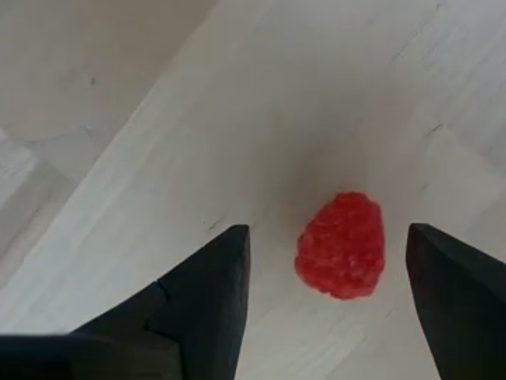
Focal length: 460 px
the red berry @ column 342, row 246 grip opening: 2.2 centimetres
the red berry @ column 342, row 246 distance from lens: 11.6 centimetres
